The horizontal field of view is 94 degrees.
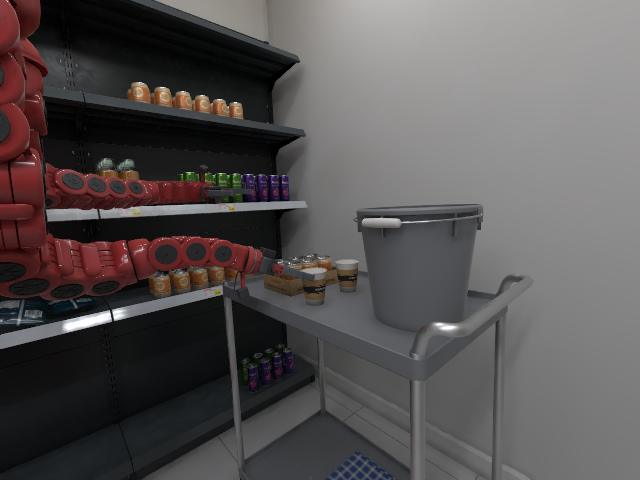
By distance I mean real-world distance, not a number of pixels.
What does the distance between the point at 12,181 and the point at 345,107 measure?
1.422 meters

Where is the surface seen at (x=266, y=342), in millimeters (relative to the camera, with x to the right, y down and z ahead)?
(-361, 691, 2014)

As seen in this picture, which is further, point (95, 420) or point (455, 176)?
point (95, 420)

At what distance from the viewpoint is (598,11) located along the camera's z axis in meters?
0.832

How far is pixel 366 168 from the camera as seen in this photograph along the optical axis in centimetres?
148.8

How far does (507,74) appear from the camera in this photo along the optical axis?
1.006m

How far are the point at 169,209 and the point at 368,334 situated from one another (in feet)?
3.368

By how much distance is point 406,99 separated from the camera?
128.7cm

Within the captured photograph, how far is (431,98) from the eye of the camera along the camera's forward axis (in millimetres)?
1207

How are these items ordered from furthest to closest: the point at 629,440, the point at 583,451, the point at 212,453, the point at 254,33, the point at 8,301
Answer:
the point at 254,33, the point at 212,453, the point at 8,301, the point at 583,451, the point at 629,440

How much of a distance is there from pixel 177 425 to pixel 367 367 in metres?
0.980

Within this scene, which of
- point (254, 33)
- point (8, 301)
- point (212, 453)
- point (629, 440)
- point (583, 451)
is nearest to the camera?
point (629, 440)

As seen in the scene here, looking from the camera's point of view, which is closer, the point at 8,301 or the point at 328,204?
the point at 8,301

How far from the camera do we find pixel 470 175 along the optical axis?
113.0 cm

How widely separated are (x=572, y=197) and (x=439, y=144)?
48.3 centimetres

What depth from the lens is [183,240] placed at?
631mm

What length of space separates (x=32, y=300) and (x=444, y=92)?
1779 mm

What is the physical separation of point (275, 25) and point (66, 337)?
2052 millimetres

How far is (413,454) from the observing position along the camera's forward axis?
513 millimetres

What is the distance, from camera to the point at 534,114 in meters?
0.965

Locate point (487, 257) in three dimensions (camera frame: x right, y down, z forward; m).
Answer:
(0.627, 0.066, 1.118)

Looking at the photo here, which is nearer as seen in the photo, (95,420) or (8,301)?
(8,301)

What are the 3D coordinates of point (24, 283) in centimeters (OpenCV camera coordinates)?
(-44.8, 6.6, 45.3)
